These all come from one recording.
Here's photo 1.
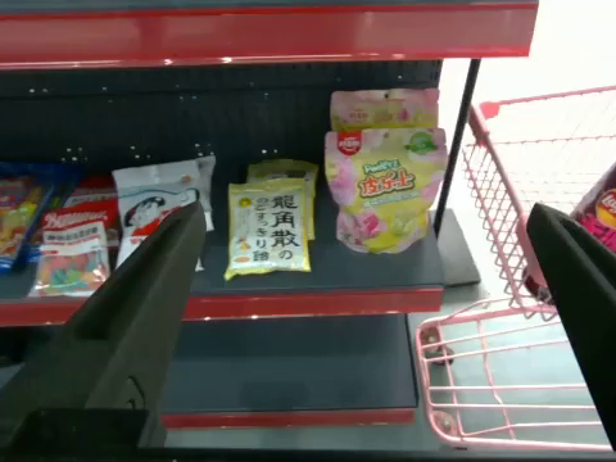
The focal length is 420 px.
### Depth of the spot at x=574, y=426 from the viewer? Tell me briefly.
About 97.7 centimetres.

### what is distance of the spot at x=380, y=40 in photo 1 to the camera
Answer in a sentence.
It's roughly 33.1 centimetres from the lens.

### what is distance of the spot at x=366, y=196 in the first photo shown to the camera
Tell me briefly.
Close to 60.9 centimetres.

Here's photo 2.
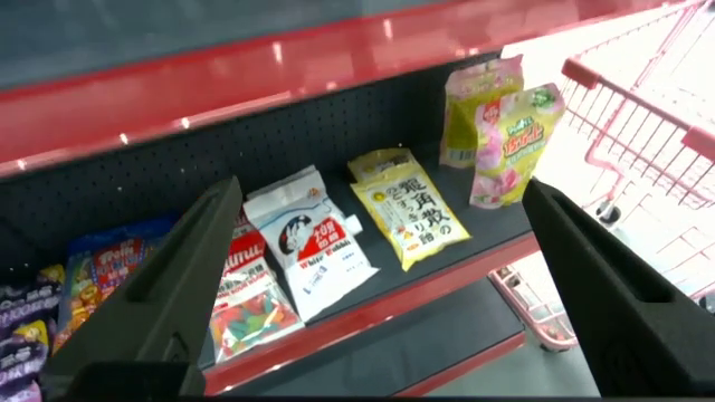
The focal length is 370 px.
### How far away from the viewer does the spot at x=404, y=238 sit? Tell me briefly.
59.6 centimetres, roughly.

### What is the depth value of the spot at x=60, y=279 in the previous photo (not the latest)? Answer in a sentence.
The camera is 66.4 centimetres from the spot at x=60, y=279 in the previous photo (not the latest).

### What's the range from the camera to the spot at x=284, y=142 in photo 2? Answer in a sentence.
The camera is 64.3 centimetres from the spot at x=284, y=142 in photo 2.

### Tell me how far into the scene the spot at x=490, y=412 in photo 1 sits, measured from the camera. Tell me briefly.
Approximately 101.7 centimetres.

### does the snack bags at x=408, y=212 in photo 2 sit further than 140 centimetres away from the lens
No

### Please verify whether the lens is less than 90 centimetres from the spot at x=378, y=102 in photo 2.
Yes

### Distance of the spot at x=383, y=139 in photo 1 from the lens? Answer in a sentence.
It's roughly 58.5 centimetres from the lens.

